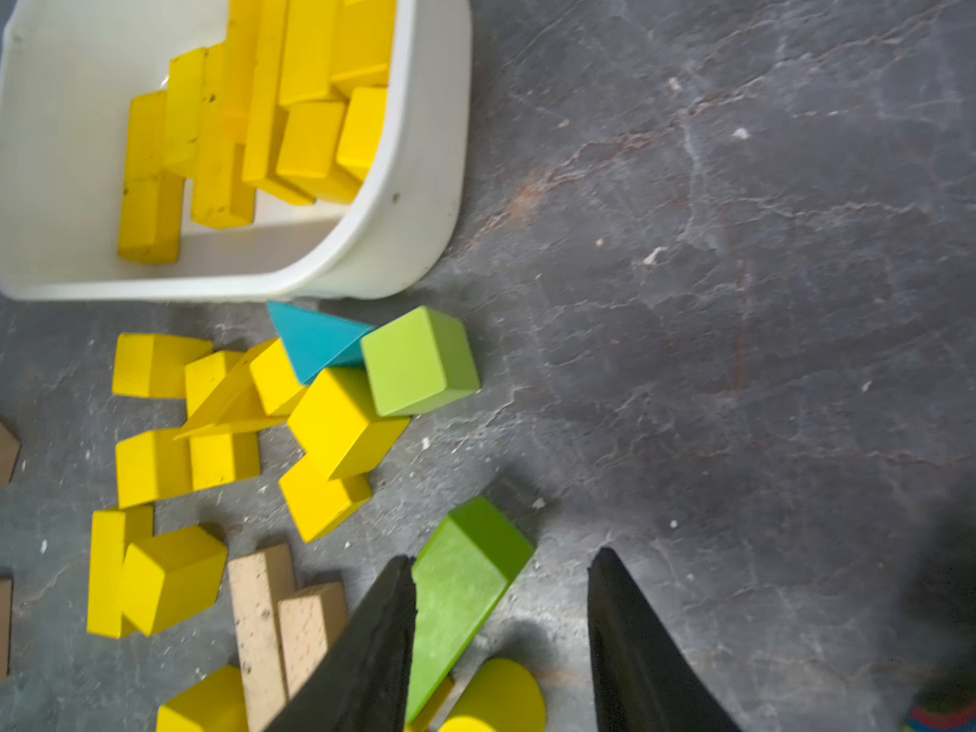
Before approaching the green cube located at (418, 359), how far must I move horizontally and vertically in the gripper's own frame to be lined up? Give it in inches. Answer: Left 1.1in, then up 0.8in
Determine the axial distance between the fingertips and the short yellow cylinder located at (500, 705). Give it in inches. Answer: 0.4in
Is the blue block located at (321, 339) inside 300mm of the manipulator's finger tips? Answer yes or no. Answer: Yes
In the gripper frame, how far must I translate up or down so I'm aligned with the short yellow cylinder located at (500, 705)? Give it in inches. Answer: Down 2.7in
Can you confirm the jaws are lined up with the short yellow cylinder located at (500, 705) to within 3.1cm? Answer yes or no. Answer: No
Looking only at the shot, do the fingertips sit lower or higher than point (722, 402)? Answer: Lower
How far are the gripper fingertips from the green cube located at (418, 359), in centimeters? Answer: 7.6cm
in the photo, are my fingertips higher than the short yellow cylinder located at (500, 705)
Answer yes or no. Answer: Yes
